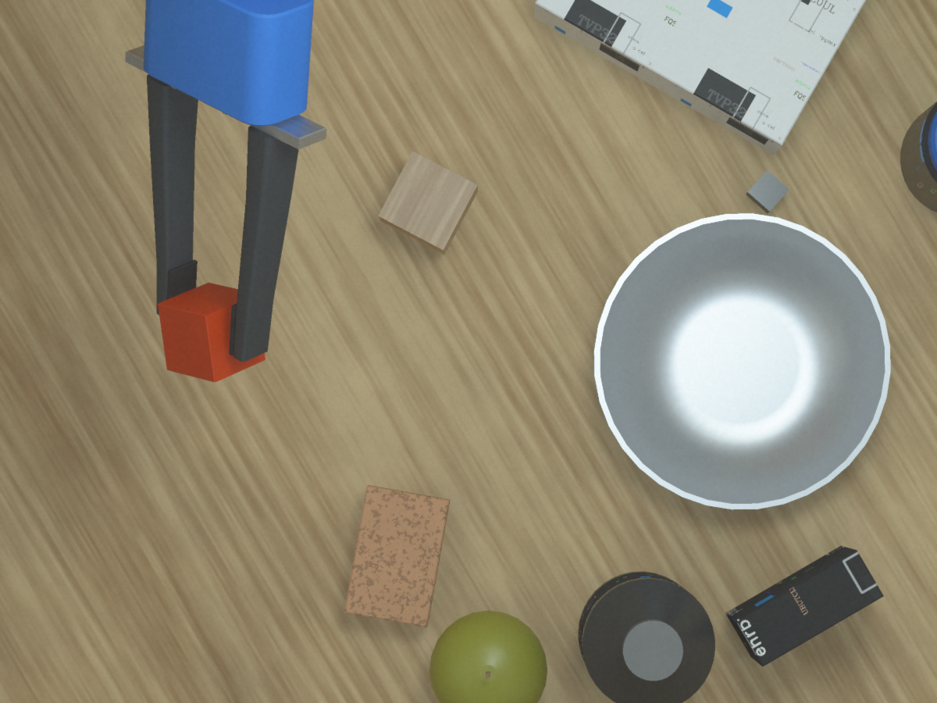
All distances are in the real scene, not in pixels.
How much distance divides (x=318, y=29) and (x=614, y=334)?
0.773 feet

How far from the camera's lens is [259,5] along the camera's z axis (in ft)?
4.751

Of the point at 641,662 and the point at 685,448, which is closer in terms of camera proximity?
the point at 641,662

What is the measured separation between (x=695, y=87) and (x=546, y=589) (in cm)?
28.6

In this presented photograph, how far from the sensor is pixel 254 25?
1.442m

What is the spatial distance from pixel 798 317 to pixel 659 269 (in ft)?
0.270

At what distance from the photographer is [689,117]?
1.776 metres

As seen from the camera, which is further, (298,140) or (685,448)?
(685,448)

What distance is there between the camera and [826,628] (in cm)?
168.4

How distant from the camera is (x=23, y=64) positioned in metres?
1.782

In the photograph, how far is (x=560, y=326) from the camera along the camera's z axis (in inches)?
69.82

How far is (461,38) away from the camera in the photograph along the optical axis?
5.837 ft

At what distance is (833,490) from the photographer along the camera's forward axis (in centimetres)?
176.9

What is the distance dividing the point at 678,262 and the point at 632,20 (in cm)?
13.5

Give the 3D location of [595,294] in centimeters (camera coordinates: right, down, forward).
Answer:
(7.0, -3.2, 177.4)

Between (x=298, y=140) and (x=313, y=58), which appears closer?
(x=298, y=140)

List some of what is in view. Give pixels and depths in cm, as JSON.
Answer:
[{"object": "bowl", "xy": [742, 361], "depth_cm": 176.8}, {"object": "box", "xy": [397, 556], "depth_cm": 174.5}]

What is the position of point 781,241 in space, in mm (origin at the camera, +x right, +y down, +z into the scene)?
(170, -59, 1751)
